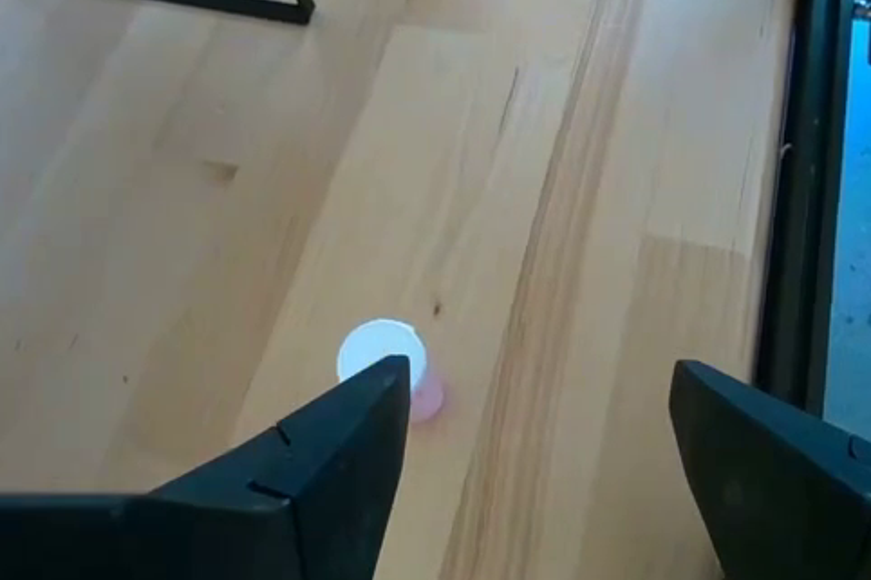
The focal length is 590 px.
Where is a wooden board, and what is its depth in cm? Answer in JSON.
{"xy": [467, 161], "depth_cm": 26.5}
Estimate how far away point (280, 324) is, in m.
0.24
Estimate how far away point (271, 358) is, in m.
0.24
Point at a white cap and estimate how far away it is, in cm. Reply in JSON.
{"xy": [385, 336], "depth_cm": 17.6}
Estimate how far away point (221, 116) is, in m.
0.28
